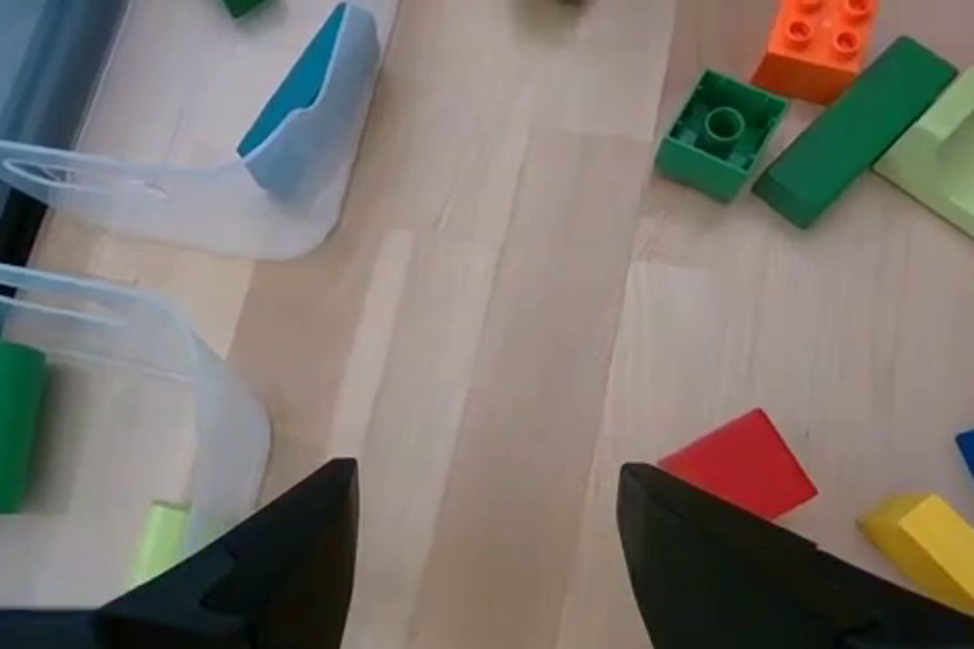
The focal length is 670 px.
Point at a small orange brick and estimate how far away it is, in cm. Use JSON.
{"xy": [810, 64], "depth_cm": 23.5}
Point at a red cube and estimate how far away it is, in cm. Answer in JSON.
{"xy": [742, 464], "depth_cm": 19.9}
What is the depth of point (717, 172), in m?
0.234
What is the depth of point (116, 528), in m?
0.249
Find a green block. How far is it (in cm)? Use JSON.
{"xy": [855, 130], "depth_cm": 23.2}
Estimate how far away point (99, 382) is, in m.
0.263
